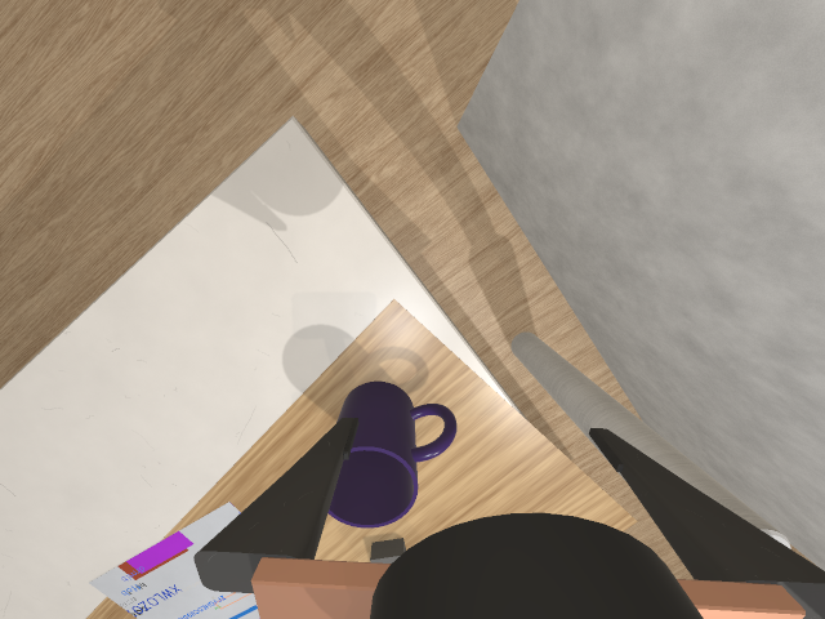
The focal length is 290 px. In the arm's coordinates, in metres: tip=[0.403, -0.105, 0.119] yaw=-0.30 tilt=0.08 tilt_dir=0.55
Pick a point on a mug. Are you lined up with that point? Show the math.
Mug: pixel (378, 475)
Going straight down, the gripper lands at: (441, 333)
Gap right in the image ≈ -0.053 m
Gap up in the image ≈ -0.115 m
Image right, in the arm's axes = (cos(yaw), sin(yaw)) = (cos(-0.30), sin(-0.30)) = (0.955, -0.296)
Image up, in the arm's axes = (-sin(yaw), cos(yaw)) = (0.296, 0.955)
Move = gap right × image right + gap up × image up = -0.053 × (0.955, -0.296) + (-0.115) × (0.296, 0.955) = (-0.085, -0.094) m
Target = tip + move = (0.403, -0.105) + (-0.085, -0.094) = (0.318, -0.199) m
Distance to move = √((-0.085)² + (-0.094)²) = 0.127 m
Lined up (within 0.02 m)? 0.127 ≥ 0.02, so no
